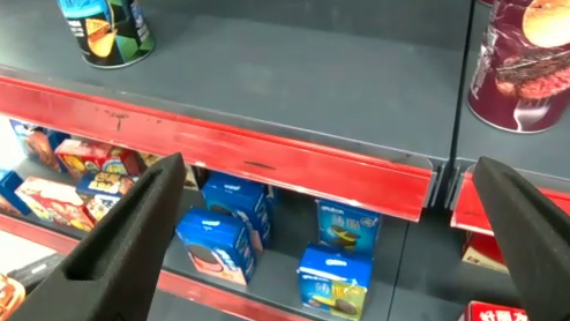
Can you tell me which is farther away, the spot at pixel (437,53) or the spot at pixel (500,203)?
Answer: the spot at pixel (437,53)
Less than 0.1 m from the camera: is that where the spot at pixel (85,118) is?
Answer: no
Which is more close to camera, the spot at pixel (305,89) or the spot at pixel (96,254)?
Answer: the spot at pixel (96,254)
